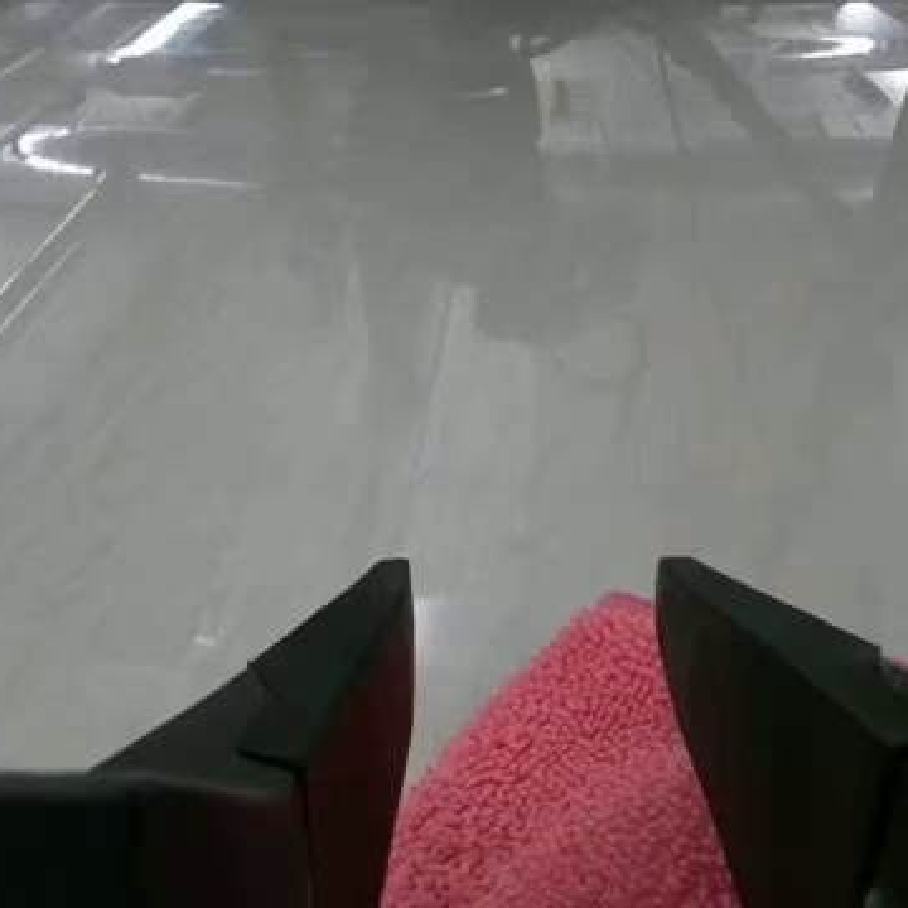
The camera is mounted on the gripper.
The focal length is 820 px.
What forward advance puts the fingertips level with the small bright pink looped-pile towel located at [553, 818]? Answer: 2.2 cm
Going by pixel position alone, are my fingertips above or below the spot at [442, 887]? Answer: above
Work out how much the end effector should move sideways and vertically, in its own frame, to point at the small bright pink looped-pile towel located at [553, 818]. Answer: 0.8 cm to the right, then 5.7 cm down
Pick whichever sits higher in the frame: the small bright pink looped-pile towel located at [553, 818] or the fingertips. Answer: the fingertips
